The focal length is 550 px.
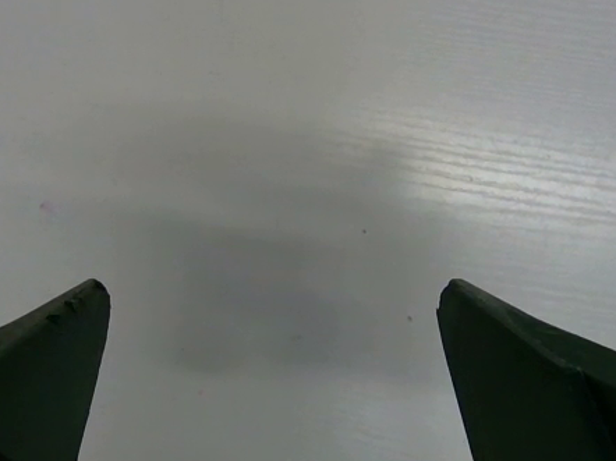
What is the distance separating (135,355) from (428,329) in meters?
0.153

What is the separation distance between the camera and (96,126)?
0.281 metres

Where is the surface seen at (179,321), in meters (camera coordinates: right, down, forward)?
(-0.068, 0.047, 0.286)

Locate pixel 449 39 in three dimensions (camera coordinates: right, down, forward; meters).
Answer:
(0.066, -0.089, 0.256)

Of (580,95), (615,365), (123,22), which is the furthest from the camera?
(123,22)

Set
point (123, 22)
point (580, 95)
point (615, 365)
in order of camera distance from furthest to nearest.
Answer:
point (123, 22) → point (580, 95) → point (615, 365)

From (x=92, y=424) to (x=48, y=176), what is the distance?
138 millimetres

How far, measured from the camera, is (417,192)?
0.265m

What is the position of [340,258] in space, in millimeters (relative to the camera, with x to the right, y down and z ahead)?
(16, 14, 272)

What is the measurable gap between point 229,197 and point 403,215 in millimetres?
87

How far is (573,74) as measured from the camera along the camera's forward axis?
0.251 m

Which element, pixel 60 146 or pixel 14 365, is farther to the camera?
pixel 60 146

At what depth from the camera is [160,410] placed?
293 millimetres

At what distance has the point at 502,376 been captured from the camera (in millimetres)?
110

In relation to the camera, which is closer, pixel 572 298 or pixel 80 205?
pixel 572 298

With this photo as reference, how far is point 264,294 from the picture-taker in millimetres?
279

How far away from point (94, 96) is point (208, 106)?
0.063m

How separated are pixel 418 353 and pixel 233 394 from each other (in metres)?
0.097

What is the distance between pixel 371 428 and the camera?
0.279 metres

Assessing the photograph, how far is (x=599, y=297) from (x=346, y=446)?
0.463 ft

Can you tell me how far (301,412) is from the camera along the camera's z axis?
0.929 feet

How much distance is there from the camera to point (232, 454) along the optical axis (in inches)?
11.42

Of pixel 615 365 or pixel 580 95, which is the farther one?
pixel 580 95
